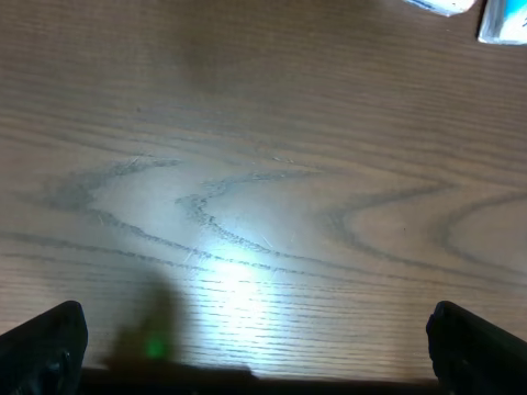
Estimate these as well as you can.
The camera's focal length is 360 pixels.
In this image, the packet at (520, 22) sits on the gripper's right.
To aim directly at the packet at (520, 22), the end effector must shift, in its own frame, up.
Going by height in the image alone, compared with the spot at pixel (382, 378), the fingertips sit higher.
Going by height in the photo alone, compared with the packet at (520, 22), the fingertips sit lower.
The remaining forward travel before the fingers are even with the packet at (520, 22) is 0.188 meters.
